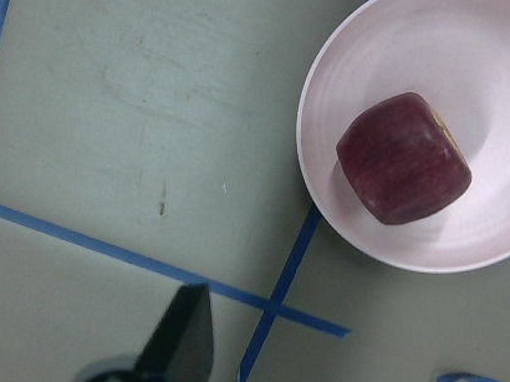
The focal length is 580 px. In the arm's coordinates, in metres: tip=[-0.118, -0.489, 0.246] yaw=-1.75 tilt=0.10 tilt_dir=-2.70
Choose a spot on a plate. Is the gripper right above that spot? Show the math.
Plate: pixel (472, 41)
Where the gripper would land: (349, 125)
Offset right in the image ~ 0.082 m
Offset up in the image ~ 0.044 m
Image right, in the arm's axes = (cos(yaw), sin(yaw)) = (cos(-1.75), sin(-1.75)) = (-0.178, -0.984)
Image up, in the arm's axes = (-sin(yaw), cos(yaw)) = (0.984, -0.178)
Move = offset right * image right + offset up * image up = 0.082 * (-0.178, -0.984) + 0.044 * (0.984, -0.178) = (0.029, -0.089) m
New position = tip + move = (-0.118, -0.489) + (0.029, -0.089) = (-0.089, -0.578) m
Length of the move = sqrt(0.029**2 + (-0.089)**2) = 0.094 m
Lined up (within 0.02 m)? 0.094 >= 0.02, so no
